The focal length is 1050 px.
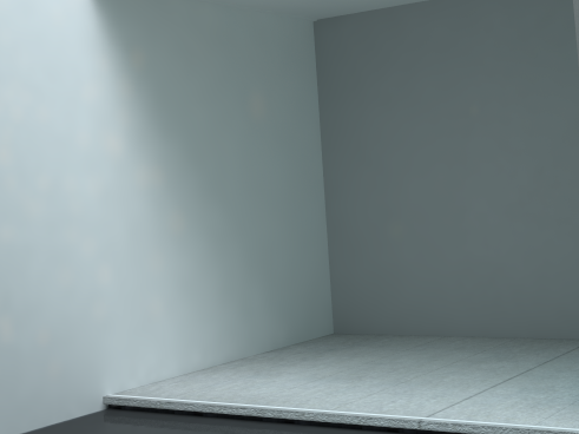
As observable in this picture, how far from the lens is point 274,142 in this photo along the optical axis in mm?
6272

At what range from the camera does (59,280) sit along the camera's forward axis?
192 inches

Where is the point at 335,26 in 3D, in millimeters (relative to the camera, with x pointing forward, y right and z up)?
(6574, 293, 1211)

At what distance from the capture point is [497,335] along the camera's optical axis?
6067mm

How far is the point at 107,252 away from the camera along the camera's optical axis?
5126 millimetres

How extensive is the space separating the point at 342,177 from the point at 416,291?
2.81 feet

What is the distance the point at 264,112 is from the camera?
6.21 m

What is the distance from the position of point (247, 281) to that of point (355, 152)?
1137 mm

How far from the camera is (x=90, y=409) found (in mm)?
5011

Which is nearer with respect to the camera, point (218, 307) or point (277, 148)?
point (218, 307)

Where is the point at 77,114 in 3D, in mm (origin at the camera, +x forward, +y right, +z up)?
(4984, -1012, 487)

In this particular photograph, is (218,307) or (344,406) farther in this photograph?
(218,307)

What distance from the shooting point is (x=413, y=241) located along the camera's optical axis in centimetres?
635

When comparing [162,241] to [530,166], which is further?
[530,166]

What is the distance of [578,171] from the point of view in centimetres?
572

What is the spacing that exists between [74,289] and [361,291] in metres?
2.18

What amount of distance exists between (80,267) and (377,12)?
256 centimetres

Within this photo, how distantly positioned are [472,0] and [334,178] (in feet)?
4.71

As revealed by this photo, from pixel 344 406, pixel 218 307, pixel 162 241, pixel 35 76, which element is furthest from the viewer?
pixel 218 307

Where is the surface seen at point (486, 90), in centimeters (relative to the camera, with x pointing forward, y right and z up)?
(600, 114, 73)

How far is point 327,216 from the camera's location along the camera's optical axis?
6.69m

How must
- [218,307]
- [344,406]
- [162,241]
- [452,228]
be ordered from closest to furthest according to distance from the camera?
[344,406]
[162,241]
[218,307]
[452,228]

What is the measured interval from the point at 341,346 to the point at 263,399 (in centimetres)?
147
